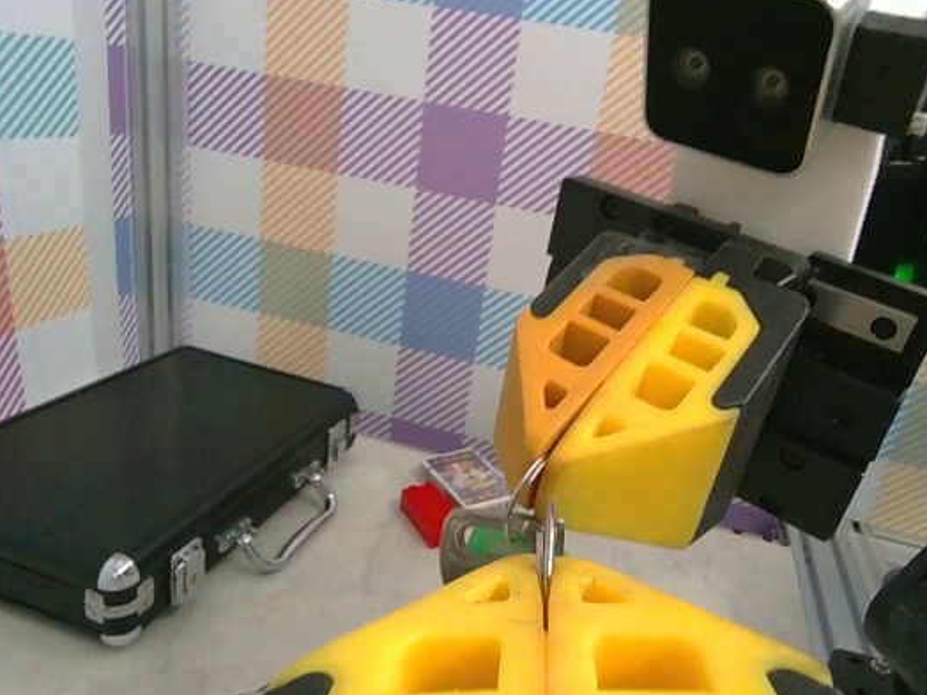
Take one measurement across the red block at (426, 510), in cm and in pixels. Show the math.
Physical size ≈ 3.8 cm
Edge pixels: (413, 524), (444, 493)
Size in pixels = √((444 - 413)² + (524 - 493)²) = 44 px
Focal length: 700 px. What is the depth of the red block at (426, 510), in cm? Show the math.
Distance from the camera = focal length × physical size / size in pixels = 700 × 3.8 / 44 = 60.5 cm
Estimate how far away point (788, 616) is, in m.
0.57
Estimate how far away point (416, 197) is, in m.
0.72
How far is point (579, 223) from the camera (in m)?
0.19
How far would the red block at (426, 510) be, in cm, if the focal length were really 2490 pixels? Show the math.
Distance from the camera = focal length × physical size / size in pixels = 2490 × 3.8 / 44 = 215.0 cm
